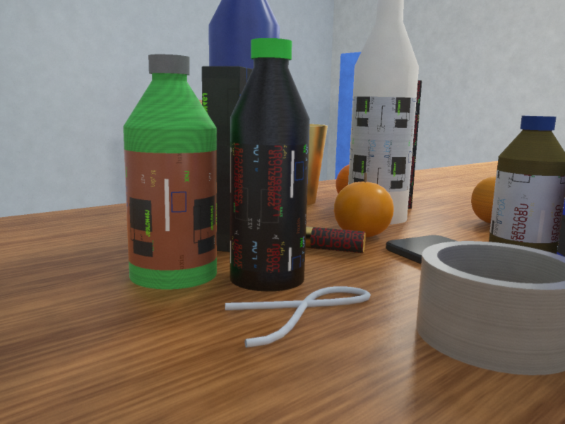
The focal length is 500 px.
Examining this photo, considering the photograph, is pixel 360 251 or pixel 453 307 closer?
pixel 453 307

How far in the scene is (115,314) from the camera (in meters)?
0.33

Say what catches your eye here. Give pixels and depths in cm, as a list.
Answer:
- battery (335, 239): 47.5 cm
- bottle (268, 174): 35.6 cm

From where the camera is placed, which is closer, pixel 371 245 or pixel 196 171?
pixel 196 171

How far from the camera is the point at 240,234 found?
37.3cm

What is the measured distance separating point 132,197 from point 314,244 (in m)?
0.19

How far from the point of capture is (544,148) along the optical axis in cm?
46.3

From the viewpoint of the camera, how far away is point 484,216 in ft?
1.98

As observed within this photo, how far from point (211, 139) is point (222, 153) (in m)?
0.08

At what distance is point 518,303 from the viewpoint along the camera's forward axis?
0.26 m

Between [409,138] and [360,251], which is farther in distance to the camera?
[409,138]

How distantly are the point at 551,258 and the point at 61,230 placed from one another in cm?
46.6

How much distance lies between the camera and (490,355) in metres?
0.27

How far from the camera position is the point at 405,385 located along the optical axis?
0.25m

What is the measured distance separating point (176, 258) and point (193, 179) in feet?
0.20

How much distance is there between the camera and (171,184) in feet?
1.18

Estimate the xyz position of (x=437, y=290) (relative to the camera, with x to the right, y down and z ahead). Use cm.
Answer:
(8.9, 4.5, 28.6)

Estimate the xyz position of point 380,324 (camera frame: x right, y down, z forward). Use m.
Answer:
(0.063, 0.073, 0.322)
